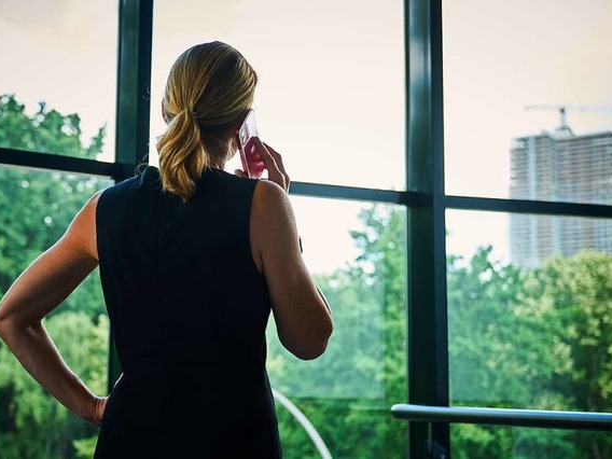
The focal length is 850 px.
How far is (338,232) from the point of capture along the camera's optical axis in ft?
9.88

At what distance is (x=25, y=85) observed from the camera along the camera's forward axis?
254cm

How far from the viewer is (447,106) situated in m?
3.21

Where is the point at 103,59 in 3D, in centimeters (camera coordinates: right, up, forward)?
(-64, 53, 266)

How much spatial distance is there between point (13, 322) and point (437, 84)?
2067mm

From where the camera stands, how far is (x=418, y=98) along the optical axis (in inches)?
124

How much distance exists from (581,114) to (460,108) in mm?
526

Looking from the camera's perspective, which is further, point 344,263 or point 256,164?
point 344,263

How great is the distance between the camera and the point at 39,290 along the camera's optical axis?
1.36 metres

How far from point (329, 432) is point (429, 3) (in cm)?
159

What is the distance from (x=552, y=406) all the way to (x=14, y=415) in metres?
1.92

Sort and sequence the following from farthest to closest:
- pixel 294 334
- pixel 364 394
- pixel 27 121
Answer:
pixel 364 394
pixel 27 121
pixel 294 334

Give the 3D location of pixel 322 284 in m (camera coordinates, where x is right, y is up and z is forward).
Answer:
(0.06, -0.20, 2.98)

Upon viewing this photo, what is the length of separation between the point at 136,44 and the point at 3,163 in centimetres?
54

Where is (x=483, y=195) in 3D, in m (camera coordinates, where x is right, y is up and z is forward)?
(0.67, 0.13, 3.20)

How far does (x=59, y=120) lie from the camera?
8.44 ft

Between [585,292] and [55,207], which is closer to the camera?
[55,207]

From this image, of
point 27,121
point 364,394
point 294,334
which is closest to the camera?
point 294,334

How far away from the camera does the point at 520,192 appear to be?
326 cm

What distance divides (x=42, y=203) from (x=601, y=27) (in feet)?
7.60

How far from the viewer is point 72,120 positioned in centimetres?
259

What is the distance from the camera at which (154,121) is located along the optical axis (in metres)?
2.64

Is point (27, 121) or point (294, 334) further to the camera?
point (27, 121)
